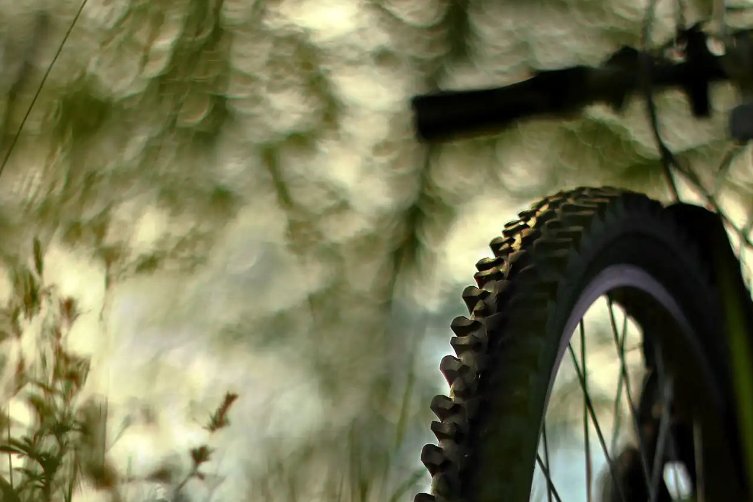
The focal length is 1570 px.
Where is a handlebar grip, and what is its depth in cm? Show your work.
Position in the image: (497, 104)
Opposite edges: (415, 124), (585, 83)
Size in pixels = sqrt((585 - 415)^2 + (124 - 83)^2) = 175 px
Real size: about 12.0 cm
Depth = focal length * real size / size in pixels = 1570 * 12.0 / 175 = 107.7 cm
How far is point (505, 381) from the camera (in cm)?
87.3
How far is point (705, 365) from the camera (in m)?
1.062
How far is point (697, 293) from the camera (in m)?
1.041
